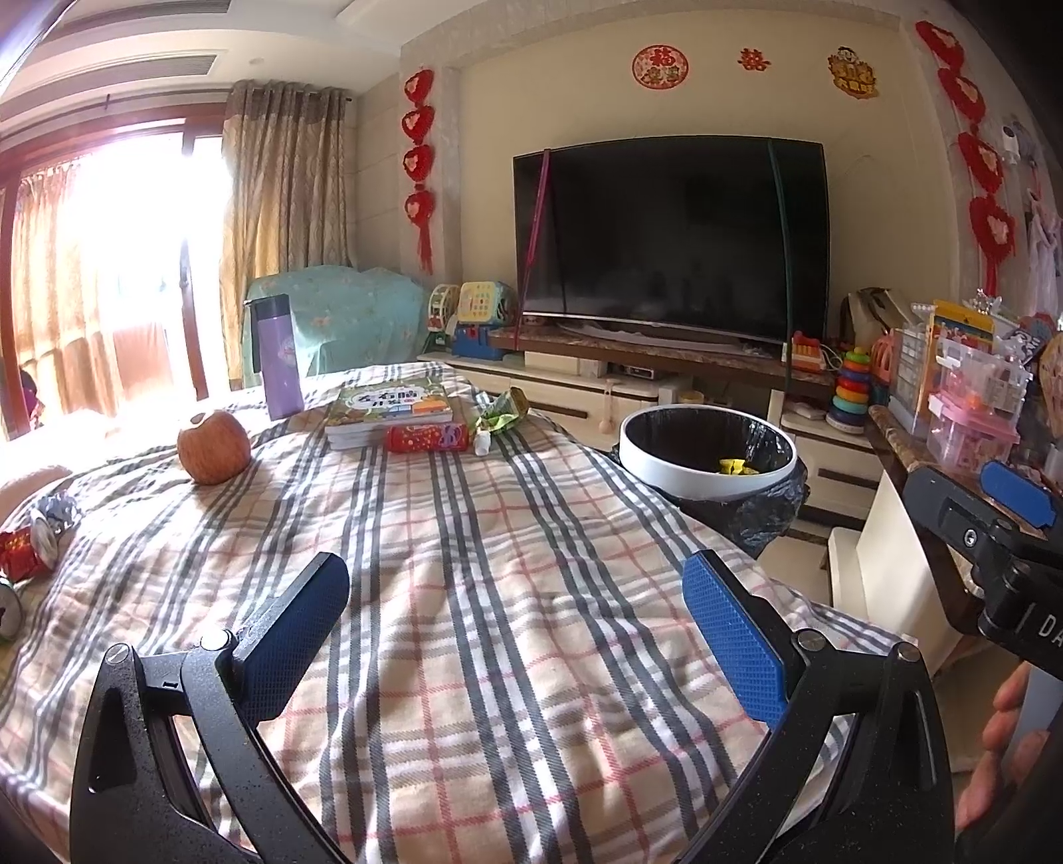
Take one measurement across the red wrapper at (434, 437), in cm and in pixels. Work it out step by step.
Real span: about 9.7 cm
Opposite edges: (385, 440), (470, 436)
Apparent span = sqrt((470 - 385)^2 + (440 - 436)^2) = 85 px
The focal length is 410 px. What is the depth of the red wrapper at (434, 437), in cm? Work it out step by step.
Distance = focal length * real span / apparent span = 410 * 9.7 / 85 = 46.8 cm
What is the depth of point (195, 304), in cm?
186.9
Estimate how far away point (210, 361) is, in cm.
202.3
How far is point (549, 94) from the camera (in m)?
1.408
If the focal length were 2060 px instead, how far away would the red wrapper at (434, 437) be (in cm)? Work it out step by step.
Distance = focal length * real span / apparent span = 2060 * 9.7 / 85 = 235.1 cm
